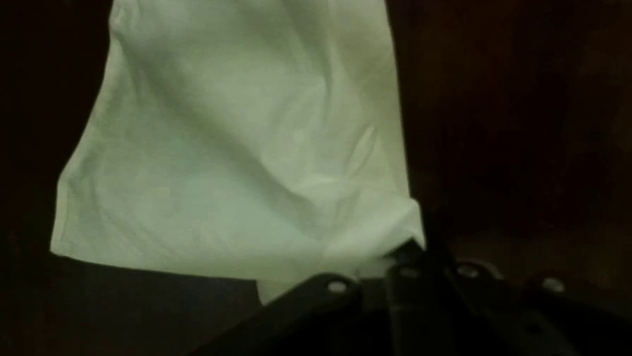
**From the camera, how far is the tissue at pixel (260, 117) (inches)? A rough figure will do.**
6

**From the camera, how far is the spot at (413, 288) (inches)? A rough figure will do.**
5

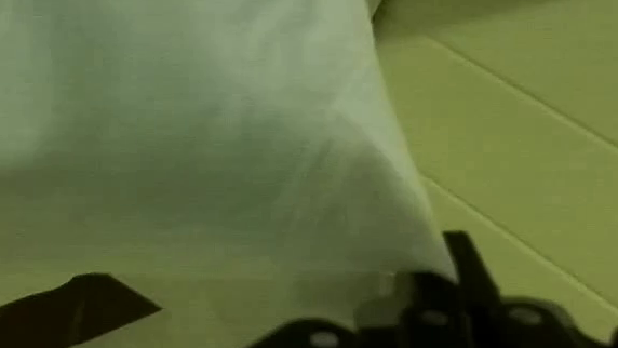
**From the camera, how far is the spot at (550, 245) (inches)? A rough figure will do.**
19

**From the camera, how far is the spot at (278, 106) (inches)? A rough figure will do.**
6

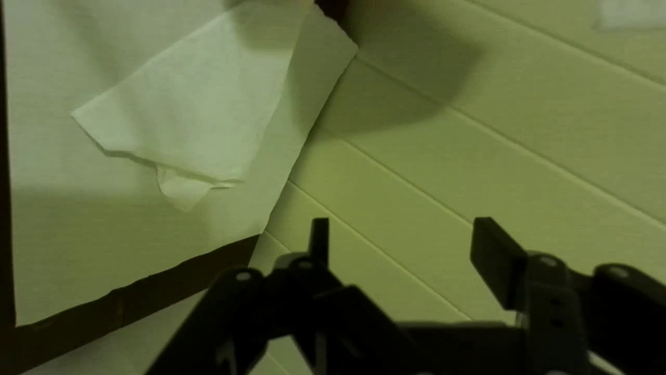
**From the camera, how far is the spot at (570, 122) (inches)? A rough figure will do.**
12

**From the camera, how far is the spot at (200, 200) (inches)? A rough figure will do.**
14

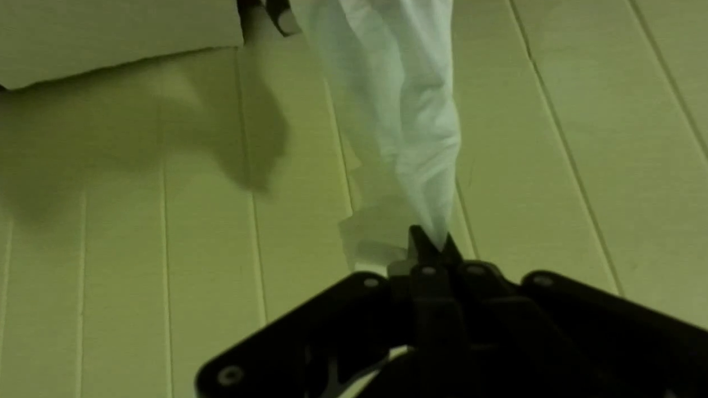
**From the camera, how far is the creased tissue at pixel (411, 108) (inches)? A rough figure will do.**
6

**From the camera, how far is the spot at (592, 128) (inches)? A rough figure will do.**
12

